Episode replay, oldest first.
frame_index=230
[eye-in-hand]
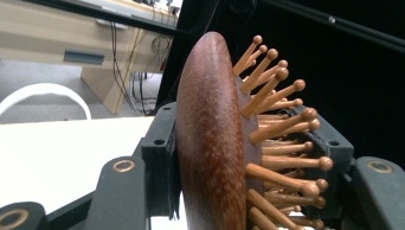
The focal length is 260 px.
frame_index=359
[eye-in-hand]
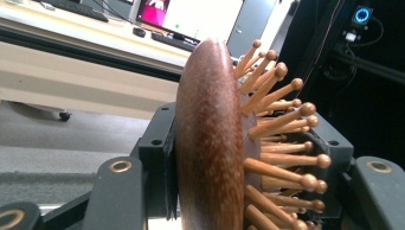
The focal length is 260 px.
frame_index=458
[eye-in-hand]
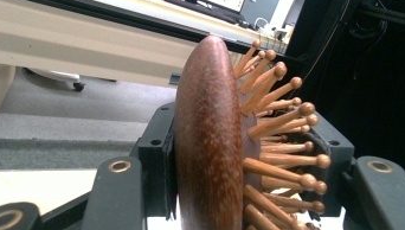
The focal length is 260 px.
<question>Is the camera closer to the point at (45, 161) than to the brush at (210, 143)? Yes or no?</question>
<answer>No.</answer>
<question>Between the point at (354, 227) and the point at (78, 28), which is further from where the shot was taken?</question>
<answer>point at (78, 28)</answer>
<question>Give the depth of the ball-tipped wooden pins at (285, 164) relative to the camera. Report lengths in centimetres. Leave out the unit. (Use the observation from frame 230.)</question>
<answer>8.8</answer>
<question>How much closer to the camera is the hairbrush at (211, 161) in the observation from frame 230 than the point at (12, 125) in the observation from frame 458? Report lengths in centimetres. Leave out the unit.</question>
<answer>116.4</answer>
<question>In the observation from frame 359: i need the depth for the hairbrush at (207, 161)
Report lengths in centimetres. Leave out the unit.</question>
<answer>7.0</answer>
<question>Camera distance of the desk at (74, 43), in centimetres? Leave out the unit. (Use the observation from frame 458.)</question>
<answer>112.7</answer>
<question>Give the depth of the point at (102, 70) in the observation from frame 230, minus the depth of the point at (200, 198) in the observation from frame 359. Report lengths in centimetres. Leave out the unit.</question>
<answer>169.2</answer>
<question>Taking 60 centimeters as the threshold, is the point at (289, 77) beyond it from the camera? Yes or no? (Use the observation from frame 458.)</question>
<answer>Yes.</answer>
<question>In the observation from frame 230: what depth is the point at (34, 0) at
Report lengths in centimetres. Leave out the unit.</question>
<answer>86.4</answer>
